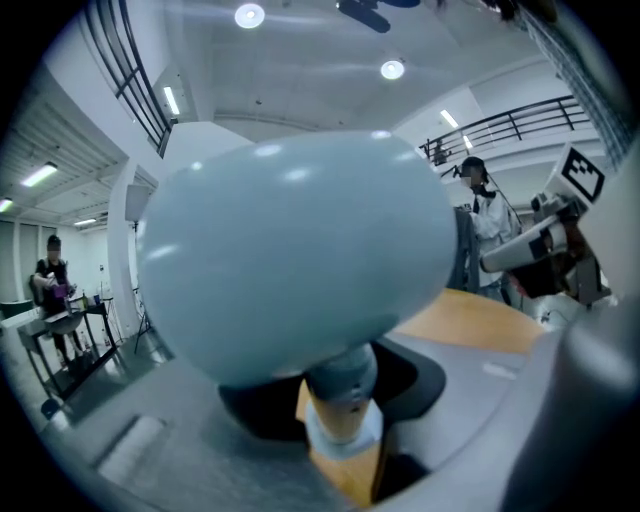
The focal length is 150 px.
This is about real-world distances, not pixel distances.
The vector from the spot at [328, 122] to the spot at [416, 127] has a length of 2.84 m.
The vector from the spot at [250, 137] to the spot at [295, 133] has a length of 1.56 m.
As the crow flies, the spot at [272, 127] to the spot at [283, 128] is 0.36 m.
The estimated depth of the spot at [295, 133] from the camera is 4.30 m.
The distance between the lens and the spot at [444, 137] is 2.33 m.
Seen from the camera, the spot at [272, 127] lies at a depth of 3.92 m.
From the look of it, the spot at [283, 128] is 4.02 m from the camera.
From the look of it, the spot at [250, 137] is 4.10 m from the camera.
